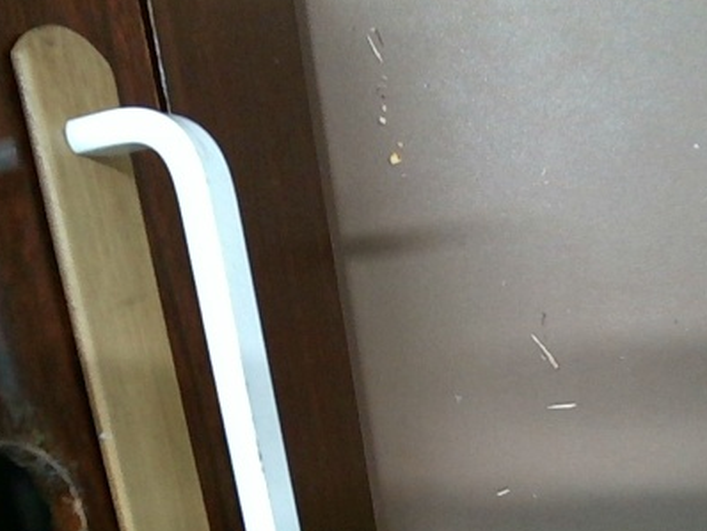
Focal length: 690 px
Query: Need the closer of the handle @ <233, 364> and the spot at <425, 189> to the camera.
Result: the handle @ <233, 364>
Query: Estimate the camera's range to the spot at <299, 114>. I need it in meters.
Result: approx. 0.285 m
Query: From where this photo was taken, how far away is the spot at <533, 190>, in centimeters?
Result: approx. 27.3 cm
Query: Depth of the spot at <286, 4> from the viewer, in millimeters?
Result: approx. 289 mm
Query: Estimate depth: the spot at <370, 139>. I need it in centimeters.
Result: approx. 29.5 cm
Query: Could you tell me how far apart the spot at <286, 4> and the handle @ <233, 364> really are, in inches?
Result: approx. 7.5 in
